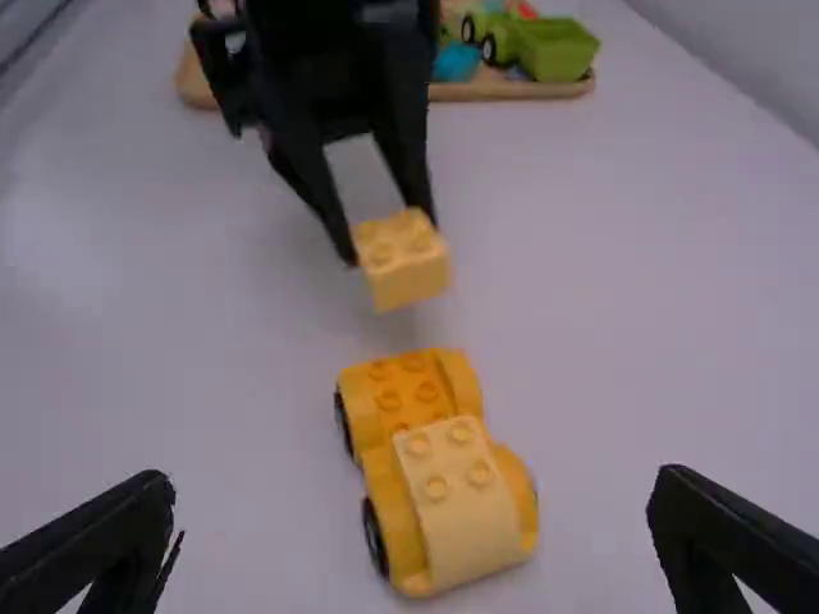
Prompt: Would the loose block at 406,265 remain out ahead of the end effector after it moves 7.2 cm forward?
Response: Yes.

